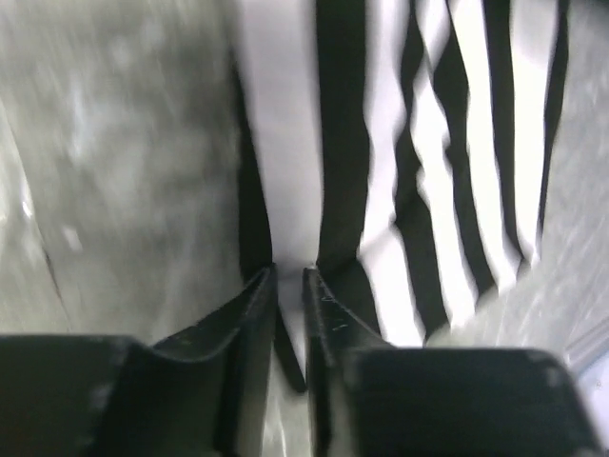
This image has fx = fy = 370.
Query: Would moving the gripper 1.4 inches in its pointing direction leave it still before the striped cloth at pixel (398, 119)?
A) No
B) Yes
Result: B)
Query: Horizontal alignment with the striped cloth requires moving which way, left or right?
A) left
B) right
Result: B)
